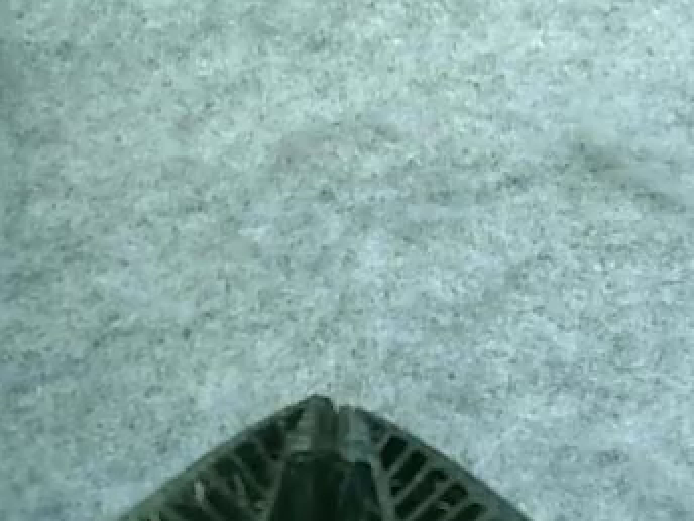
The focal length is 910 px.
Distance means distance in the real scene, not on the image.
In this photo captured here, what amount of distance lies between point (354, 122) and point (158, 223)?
0.045 metres

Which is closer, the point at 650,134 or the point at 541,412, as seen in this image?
the point at 541,412

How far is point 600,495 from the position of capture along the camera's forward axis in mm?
155

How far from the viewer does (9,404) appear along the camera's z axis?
16.8cm

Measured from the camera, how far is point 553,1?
0.204m

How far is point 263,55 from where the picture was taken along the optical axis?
201 millimetres

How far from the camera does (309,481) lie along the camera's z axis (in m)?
0.112

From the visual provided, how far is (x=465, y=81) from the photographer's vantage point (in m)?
0.195

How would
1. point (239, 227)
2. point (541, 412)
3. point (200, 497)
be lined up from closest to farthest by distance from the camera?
1. point (200, 497)
2. point (541, 412)
3. point (239, 227)

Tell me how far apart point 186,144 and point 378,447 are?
0.098m

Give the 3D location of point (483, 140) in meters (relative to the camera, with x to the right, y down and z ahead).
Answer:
(0.028, -0.025, 0.188)

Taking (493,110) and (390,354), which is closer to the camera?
(390,354)

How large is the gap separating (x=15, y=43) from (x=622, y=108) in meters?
0.134

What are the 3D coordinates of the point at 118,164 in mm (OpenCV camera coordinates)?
(-47, -20, 191)

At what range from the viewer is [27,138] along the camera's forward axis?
195 millimetres

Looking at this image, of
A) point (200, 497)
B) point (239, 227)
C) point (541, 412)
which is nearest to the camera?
point (200, 497)

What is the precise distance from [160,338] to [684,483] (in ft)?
0.321

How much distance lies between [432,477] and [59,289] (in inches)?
3.85

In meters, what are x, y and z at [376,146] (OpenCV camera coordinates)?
(0.006, -0.024, 0.189)

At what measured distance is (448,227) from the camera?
180mm

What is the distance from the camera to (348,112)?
0.634ft

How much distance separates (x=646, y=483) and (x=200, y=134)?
0.366 feet

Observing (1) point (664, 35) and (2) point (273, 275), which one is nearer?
(2) point (273, 275)
